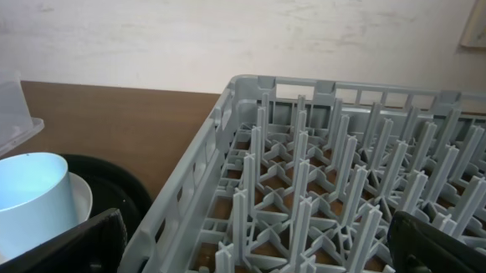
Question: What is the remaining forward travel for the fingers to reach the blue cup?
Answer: 9.1 centimeters

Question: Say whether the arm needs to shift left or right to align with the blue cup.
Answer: Left

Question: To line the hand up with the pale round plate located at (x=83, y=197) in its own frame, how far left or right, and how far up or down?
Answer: 19.5 centimeters left and 13.2 centimeters down

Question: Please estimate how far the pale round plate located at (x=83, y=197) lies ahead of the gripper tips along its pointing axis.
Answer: 17.2 centimeters

